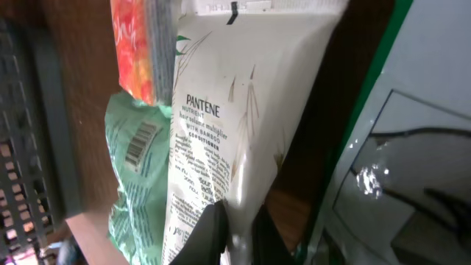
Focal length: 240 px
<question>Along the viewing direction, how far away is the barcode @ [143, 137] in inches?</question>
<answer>~5.1 inches</answer>
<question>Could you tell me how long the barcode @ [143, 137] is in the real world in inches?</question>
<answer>~1.0 inches</answer>
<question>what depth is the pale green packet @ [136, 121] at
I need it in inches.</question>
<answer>~5.4 inches</answer>
